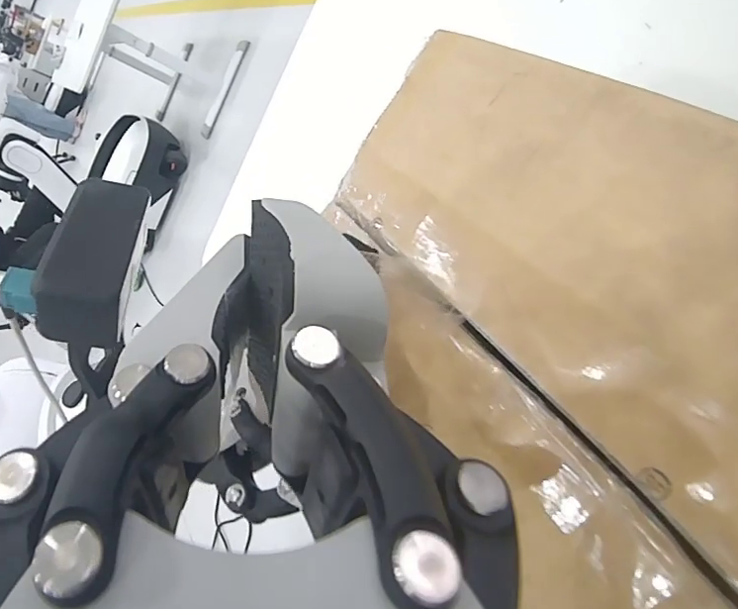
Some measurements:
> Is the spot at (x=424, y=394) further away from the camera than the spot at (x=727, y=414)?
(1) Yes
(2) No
(1) Yes
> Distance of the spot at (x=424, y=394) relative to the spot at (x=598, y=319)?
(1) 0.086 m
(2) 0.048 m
(1) 0.086 m
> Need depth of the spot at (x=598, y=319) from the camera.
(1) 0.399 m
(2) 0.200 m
(2) 0.200 m
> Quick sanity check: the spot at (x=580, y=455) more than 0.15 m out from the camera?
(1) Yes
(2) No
(1) Yes
